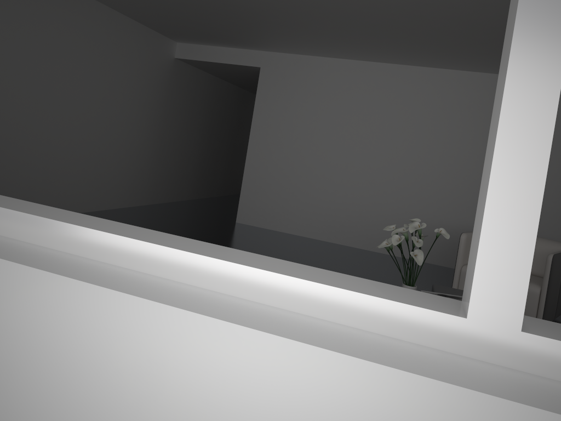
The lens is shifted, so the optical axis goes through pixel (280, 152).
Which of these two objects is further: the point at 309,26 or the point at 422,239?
the point at 309,26

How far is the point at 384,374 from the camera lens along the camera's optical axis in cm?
111

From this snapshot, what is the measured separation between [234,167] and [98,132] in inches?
181

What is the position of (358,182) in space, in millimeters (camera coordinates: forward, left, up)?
(6482, -1042, -406)

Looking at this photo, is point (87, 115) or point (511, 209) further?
point (87, 115)

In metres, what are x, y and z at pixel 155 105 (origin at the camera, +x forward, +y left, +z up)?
(7.06, 1.82, 0.69)

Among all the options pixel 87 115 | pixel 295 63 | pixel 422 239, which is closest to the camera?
pixel 422 239

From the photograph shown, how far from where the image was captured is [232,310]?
81 cm

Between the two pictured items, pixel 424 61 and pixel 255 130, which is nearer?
pixel 424 61

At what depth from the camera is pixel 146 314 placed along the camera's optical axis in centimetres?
129

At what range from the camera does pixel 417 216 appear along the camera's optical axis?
20.5 ft

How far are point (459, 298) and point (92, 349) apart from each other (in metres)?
2.69

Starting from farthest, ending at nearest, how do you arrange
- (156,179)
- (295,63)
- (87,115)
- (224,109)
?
(224,109)
(156,179)
(295,63)
(87,115)

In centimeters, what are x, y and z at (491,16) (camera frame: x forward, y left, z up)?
(397, -174, 112)

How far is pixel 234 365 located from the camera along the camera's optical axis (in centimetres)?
122

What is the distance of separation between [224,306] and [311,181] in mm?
5865

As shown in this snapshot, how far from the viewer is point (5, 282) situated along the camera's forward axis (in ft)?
4.70

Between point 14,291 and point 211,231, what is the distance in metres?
4.64

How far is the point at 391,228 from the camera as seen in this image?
11.8 ft

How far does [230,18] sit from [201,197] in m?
4.39

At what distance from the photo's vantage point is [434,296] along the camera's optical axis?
878 millimetres

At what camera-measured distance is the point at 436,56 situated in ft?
18.5

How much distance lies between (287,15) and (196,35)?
2128 mm
